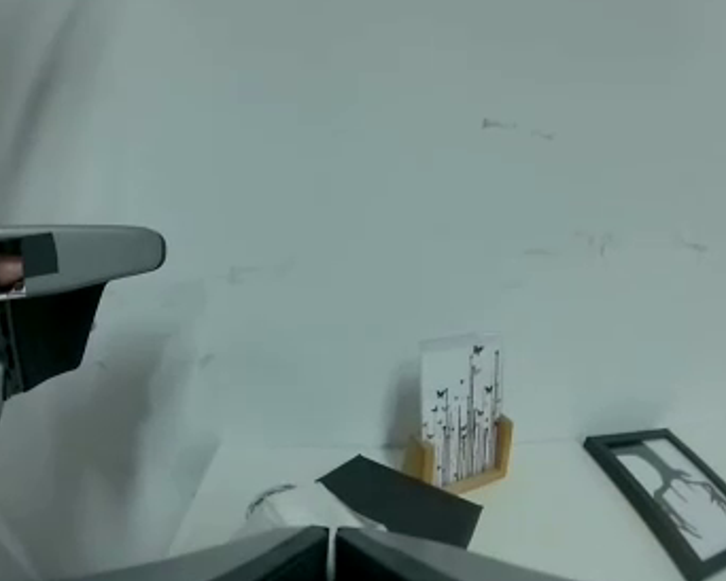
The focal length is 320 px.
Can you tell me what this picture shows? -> A gripper's view of a white surface against a scuffed pale wall, with a clear panel of butterfly and stem designs in a wooden stand, a dark-framed picture lying down, and a dark flat piece beside something whitish.
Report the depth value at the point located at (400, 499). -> 19.1 cm.
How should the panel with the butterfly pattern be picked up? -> Gently, by its wooden stand
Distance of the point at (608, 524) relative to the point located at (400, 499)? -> 20.5 cm.
